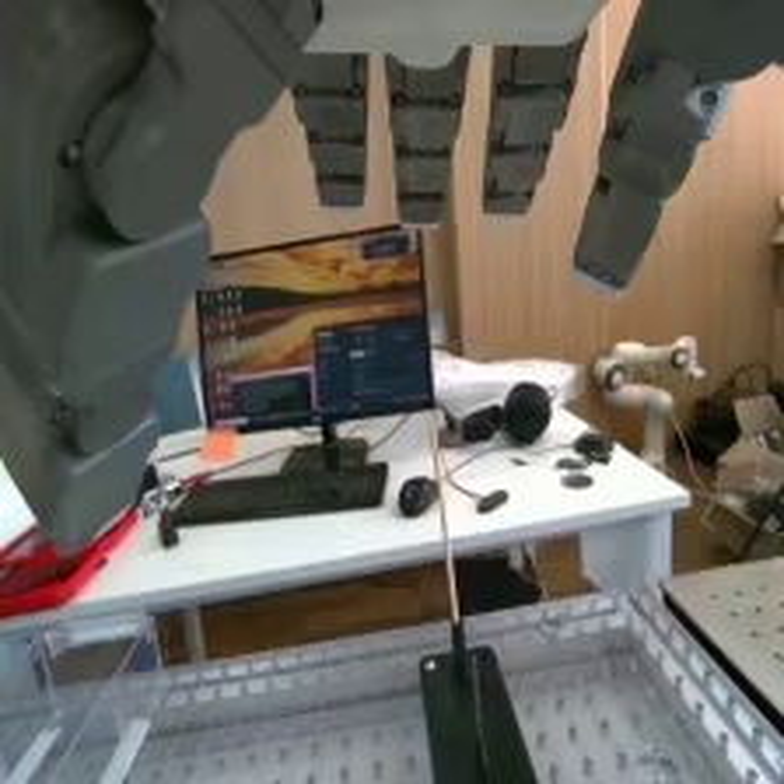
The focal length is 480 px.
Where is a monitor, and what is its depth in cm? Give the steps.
Location: (330, 330)
Opposite edges: (201, 342), (424, 318)
Size in pixels = sqrt((424 - 201)**2 + (342 - 318)**2) = 224 px
Actual size ~ 53.0 cm
Distance from the camera = focal length * actual size / size in pixels = 480 * 53.0 / 224 = 113.6 cm
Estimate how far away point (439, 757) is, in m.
0.346
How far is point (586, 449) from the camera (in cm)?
99.9
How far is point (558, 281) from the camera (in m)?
2.711
